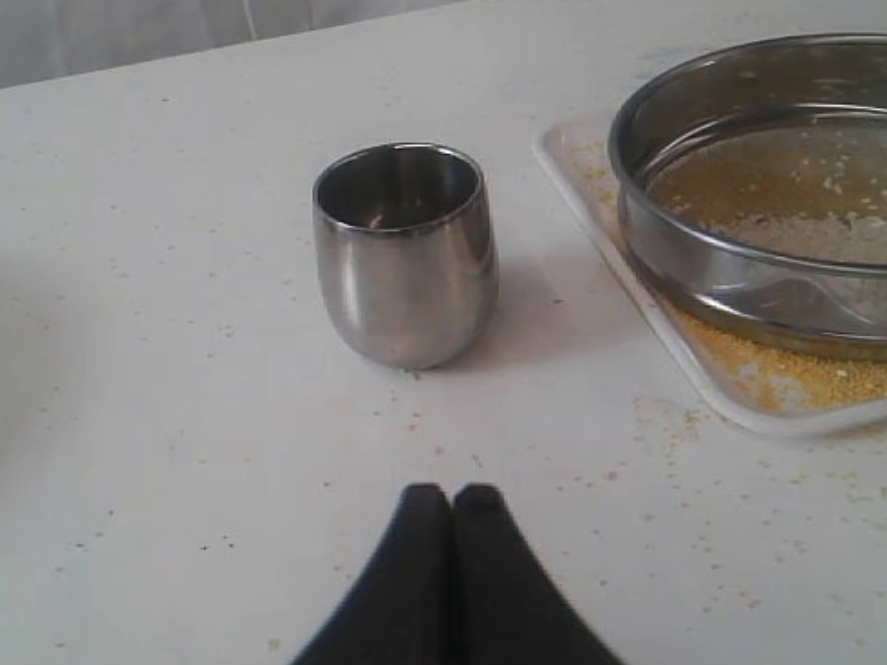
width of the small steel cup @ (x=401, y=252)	7 cm.
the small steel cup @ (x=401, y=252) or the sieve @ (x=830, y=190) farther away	The sieve.
